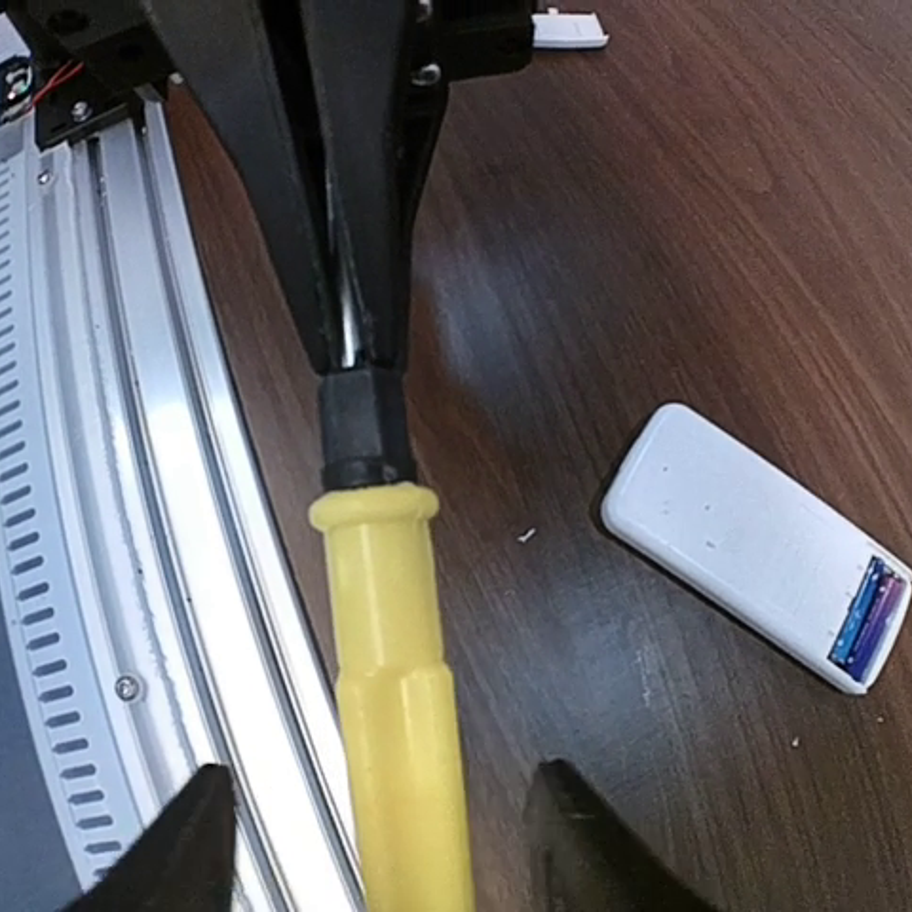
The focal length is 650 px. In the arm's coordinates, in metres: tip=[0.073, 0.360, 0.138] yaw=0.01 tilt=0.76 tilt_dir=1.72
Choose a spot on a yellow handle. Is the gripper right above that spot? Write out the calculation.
Yellow handle: at (394, 683)
Where the gripper would land: (382, 797)
Gap right in the picture: about 0.004 m
Gap up in the picture: about 0.019 m
Picture right, in the arm's axes = (cos(yaw), sin(yaw)) = (cos(0.01), sin(0.01)) = (1.000, 0.010)
Picture up, in the arm's axes = (-sin(yaw), cos(yaw)) = (-0.010, 1.000)
Move = gap right * picture right + gap up * picture up = 0.004 * (1.000, 0.010) + 0.019 * (-0.010, 1.000) = (0.004, 0.019) m
Target = tip + move = (0.073, 0.360) + (0.004, 0.019) = (0.077, 0.379) m
Distance to move = sqrt(0.004^2 + 0.019^2) = 0.019 m
Lined up (within 0.02 m)? 0.019 < 0.02, so yes
